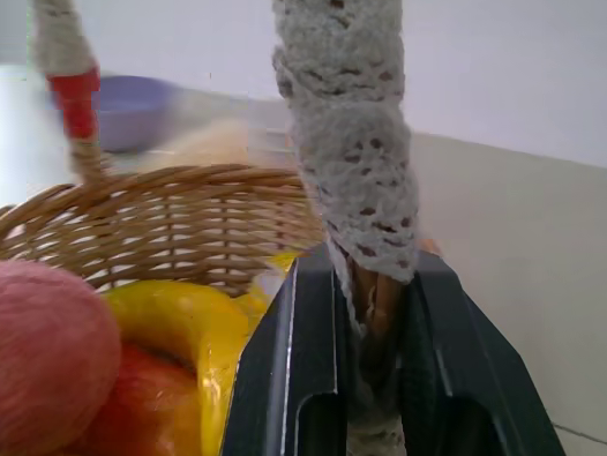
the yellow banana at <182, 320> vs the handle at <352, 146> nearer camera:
the handle
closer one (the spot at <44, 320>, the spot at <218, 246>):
the spot at <44, 320>
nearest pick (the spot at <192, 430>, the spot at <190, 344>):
the spot at <192, 430>
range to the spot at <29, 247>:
203 millimeters
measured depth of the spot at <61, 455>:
162 millimeters
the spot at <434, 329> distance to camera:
60 millimeters
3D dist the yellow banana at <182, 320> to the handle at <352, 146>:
170 millimeters
